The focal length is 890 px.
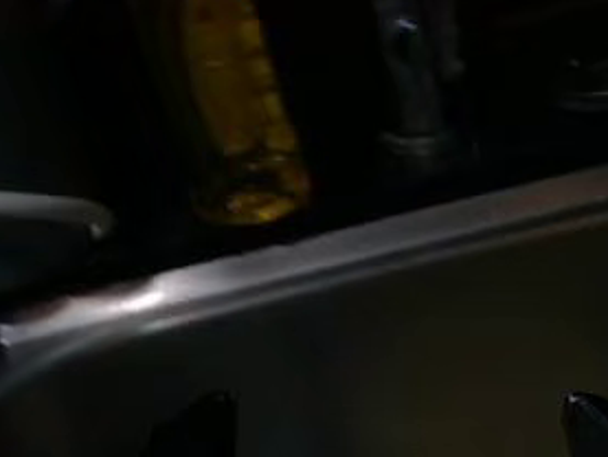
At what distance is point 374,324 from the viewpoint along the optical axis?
0.43 metres

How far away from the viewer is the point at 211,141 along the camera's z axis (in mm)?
456

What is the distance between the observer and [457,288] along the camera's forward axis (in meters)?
0.43

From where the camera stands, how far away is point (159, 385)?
17.30 inches

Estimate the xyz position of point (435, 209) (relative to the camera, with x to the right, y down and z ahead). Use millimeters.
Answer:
(65, -10, 435)

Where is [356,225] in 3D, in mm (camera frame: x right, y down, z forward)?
(26, -3, 441)

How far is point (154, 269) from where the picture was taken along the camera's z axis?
1.505 ft

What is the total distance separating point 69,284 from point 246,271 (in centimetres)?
9.7

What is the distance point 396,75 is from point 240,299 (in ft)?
0.45

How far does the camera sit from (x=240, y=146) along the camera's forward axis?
44.8cm

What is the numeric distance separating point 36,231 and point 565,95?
28.1 centimetres

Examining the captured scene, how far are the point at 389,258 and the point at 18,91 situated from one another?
198 mm

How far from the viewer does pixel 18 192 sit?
1.464 feet

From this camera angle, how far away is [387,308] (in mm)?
430

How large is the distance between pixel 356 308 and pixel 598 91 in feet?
0.55

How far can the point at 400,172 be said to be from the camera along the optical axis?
1.508ft

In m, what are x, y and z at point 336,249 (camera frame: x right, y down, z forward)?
(0.016, 0.009, 0.436)

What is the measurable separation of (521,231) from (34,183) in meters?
0.24
